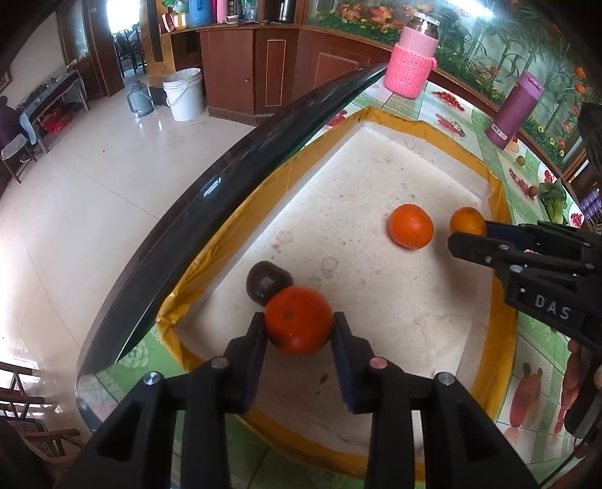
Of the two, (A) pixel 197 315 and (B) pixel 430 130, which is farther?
(B) pixel 430 130

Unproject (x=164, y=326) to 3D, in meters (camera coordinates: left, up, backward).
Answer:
(0.063, -0.032, -0.094)

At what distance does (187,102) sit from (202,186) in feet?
5.49

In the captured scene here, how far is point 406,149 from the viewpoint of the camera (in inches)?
9.12

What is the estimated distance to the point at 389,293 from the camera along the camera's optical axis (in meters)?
0.15

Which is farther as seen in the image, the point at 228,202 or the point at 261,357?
the point at 228,202

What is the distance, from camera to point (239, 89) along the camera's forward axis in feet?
3.70

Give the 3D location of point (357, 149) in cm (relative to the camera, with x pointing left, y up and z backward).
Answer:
(-6.3, 11.5, -21.8)

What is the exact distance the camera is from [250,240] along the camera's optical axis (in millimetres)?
151

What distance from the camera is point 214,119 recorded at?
1402mm

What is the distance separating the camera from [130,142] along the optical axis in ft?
4.17

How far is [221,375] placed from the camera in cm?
7.0

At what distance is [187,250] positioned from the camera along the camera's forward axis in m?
0.15

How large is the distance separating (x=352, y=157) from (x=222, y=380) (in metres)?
0.22

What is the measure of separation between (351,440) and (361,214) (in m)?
0.16

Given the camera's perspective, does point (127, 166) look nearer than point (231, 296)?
No

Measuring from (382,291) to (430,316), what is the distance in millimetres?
44
